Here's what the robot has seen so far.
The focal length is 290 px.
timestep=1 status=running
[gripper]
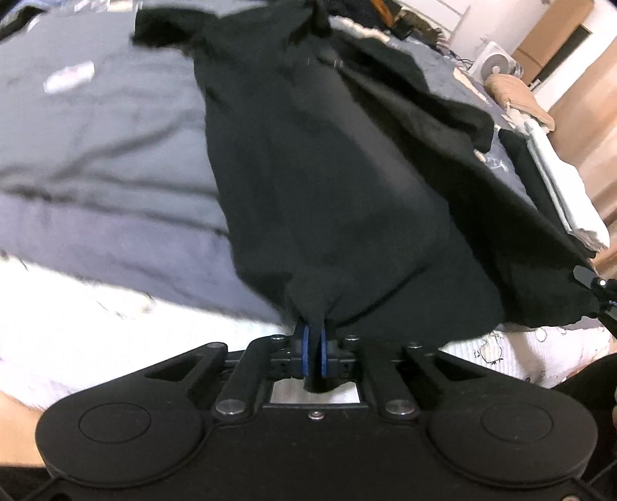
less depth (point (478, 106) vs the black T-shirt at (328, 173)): black T-shirt at (328, 173)
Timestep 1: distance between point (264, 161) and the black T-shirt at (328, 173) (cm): 5
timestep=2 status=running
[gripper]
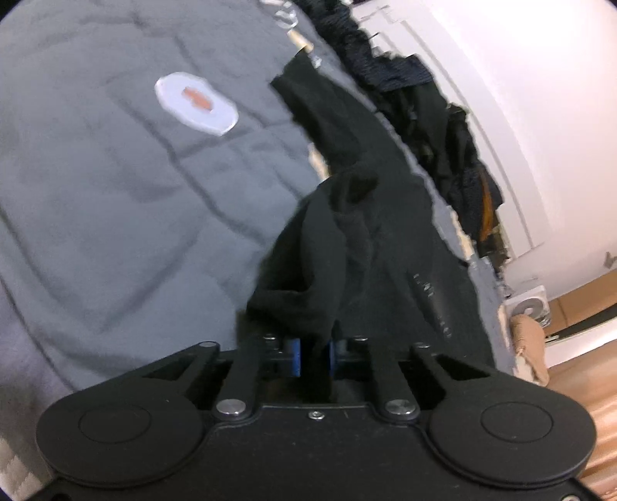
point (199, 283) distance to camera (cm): 13
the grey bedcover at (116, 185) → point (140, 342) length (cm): 8
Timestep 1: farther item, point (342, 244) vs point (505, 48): point (505, 48)
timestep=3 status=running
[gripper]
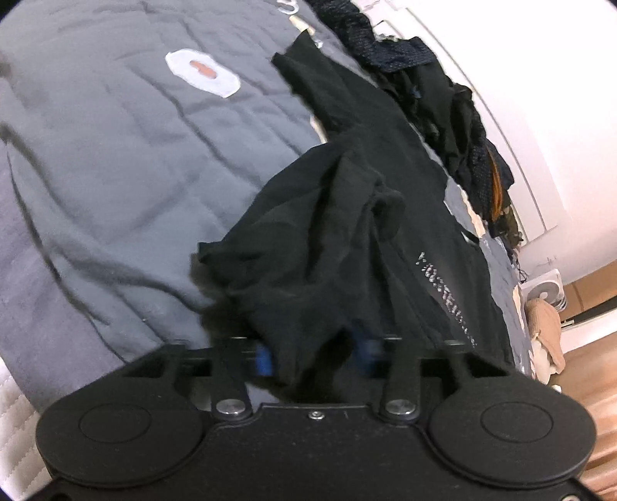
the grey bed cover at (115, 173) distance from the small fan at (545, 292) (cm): 216
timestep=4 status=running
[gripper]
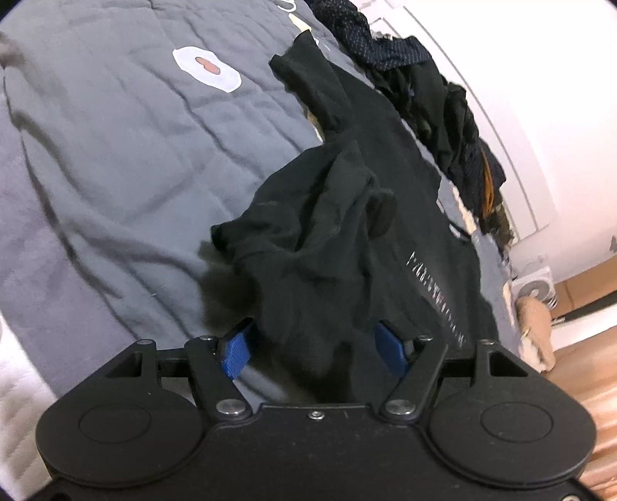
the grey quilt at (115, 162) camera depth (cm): 12
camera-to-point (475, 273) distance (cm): 52
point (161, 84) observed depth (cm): 16
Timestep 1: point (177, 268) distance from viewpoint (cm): 18
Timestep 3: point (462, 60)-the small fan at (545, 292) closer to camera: point (462, 60)
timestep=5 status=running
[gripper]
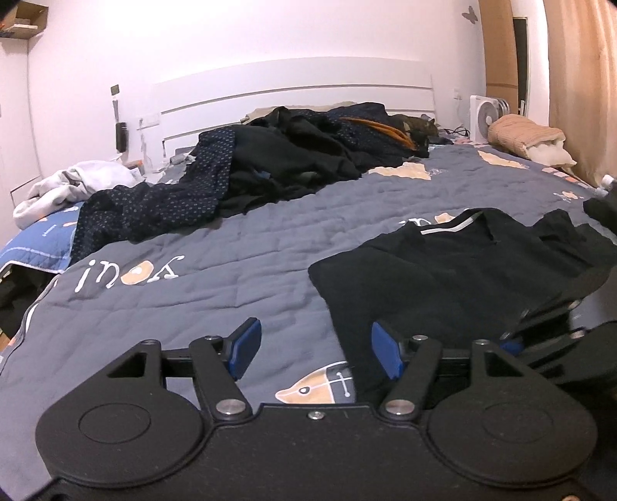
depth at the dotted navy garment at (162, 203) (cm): 49
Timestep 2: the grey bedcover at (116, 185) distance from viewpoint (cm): 11
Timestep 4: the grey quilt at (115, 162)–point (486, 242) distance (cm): 121
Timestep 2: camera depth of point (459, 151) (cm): 73
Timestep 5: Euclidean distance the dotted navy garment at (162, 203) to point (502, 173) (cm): 97
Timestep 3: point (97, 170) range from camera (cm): 11
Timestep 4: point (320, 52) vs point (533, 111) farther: point (533, 111)
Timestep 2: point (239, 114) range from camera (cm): 21
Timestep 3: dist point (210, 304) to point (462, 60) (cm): 186
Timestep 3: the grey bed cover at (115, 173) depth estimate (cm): 12
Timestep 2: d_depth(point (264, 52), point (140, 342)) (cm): 19
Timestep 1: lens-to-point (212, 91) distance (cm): 24
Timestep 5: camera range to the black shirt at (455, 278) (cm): 33
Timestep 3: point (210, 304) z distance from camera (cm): 13
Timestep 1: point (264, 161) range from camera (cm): 22
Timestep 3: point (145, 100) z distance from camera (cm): 14
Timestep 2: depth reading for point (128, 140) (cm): 12
